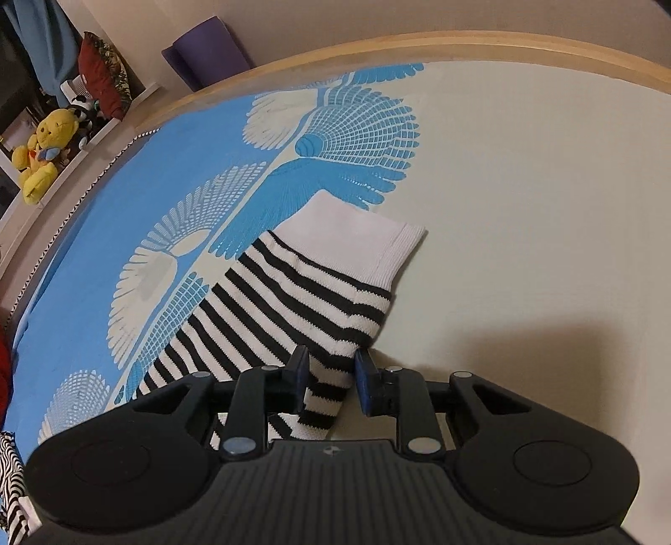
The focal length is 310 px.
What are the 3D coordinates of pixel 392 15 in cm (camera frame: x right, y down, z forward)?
(13.2, -62.7, 53.5)

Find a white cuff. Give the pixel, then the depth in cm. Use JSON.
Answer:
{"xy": [357, 231], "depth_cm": 21.7}

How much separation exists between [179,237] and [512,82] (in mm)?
419

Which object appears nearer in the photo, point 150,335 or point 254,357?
point 254,357

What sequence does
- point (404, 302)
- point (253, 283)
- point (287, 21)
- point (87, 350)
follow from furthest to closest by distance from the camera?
point (287, 21) → point (87, 350) → point (253, 283) → point (404, 302)

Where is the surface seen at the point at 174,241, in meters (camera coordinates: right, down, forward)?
(-0.182, -0.043, 0.314)

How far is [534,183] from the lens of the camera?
0.18 metres

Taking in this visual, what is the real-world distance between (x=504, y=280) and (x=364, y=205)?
11.7cm

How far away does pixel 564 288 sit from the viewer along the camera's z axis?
14.0 cm

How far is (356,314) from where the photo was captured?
0.587ft

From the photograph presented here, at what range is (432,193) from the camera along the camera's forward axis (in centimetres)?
21.2

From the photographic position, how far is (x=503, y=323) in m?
0.15

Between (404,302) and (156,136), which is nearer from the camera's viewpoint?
(404,302)

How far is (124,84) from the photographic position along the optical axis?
0.74 metres

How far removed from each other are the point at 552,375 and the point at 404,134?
23.5cm

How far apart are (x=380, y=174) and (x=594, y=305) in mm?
186

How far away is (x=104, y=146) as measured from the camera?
2.644ft

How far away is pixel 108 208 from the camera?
0.53 metres
